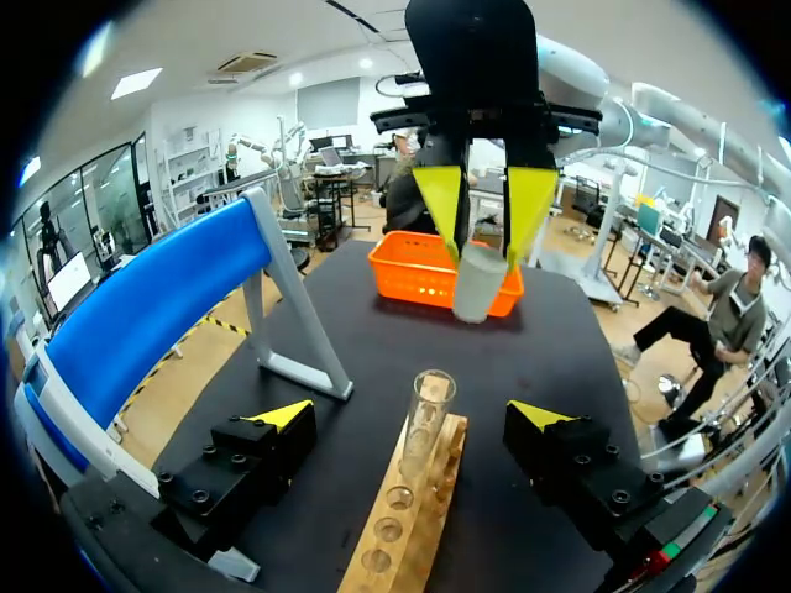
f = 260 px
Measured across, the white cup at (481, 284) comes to 1.7 centimeters.
